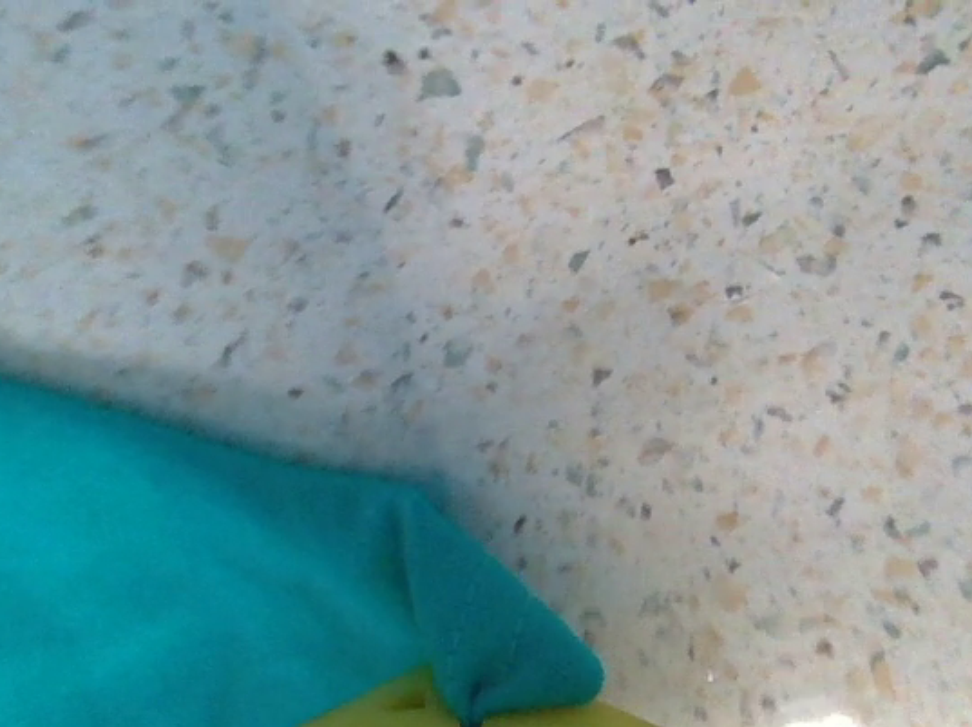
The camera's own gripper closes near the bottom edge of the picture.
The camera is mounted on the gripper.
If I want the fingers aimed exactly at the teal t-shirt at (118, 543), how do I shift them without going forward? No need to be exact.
5 cm to the left, 1 cm up

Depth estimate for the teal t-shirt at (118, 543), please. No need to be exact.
10 cm

